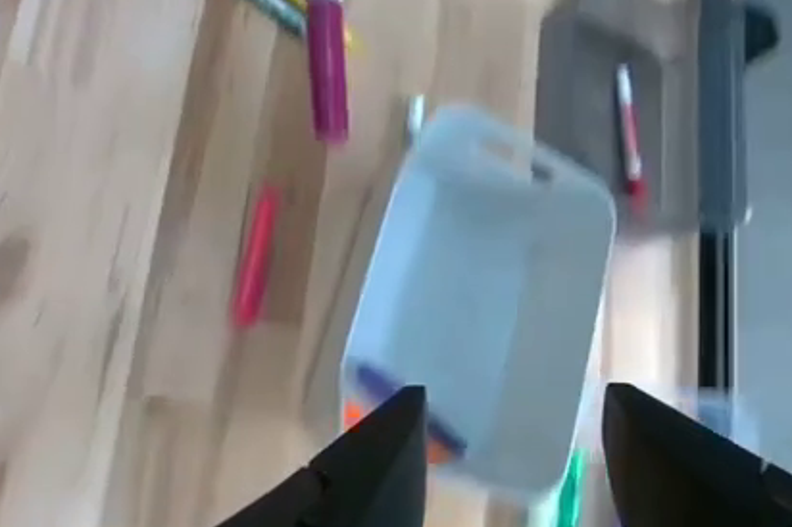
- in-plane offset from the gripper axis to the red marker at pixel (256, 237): 13 cm left, 4 cm down.
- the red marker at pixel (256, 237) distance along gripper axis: 26 cm.
